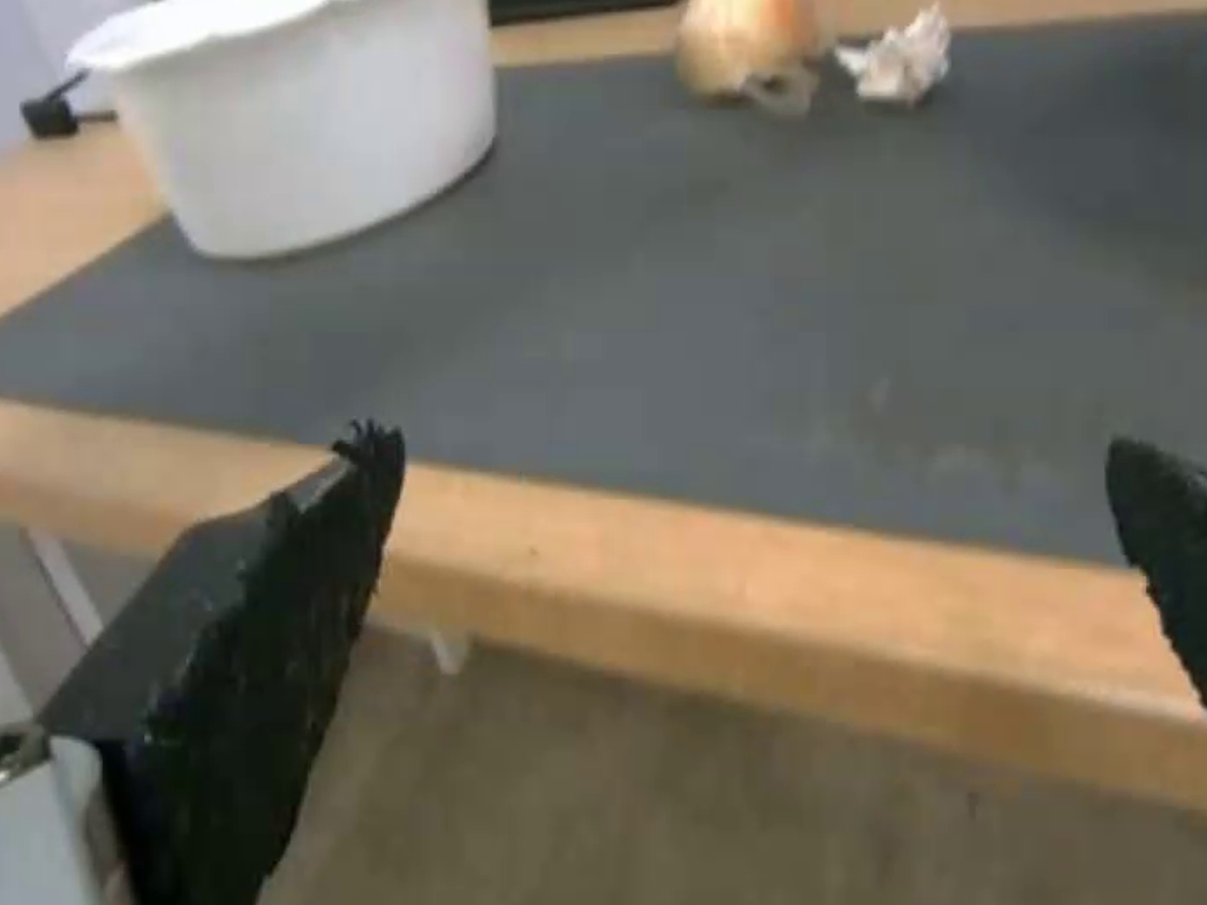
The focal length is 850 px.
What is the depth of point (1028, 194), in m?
0.361
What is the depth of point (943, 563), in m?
0.222
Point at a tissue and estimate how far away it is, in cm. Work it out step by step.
Location: (896, 60)
Edges: (855, 84), (950, 42)
Size in pixels = √((950 − 855)² + (84 − 42)²) = 104 px
True size ≈ 5.2 cm
Distance from the camera = focal length × true size / size in pixels = 850 × 5.2 / 104 = 42.5 cm
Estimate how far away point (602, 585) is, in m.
0.243
